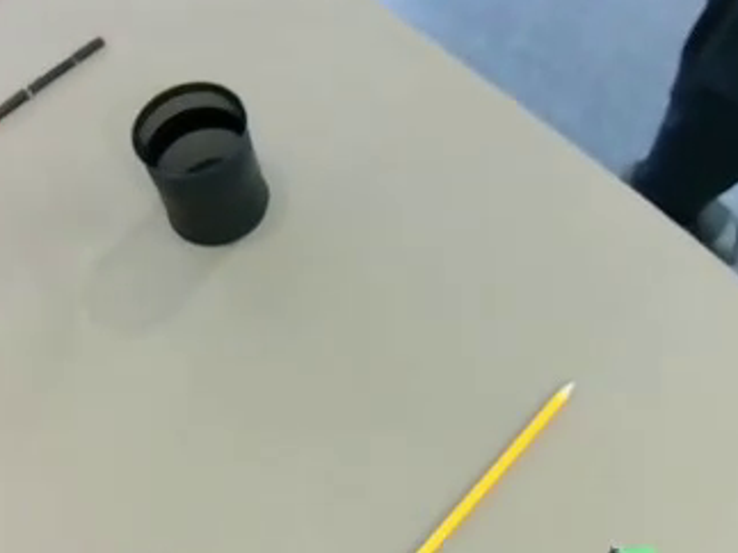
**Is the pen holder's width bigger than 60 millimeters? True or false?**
True.

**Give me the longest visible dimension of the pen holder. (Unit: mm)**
122 millimeters.

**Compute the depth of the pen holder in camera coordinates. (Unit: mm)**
587 millimeters.

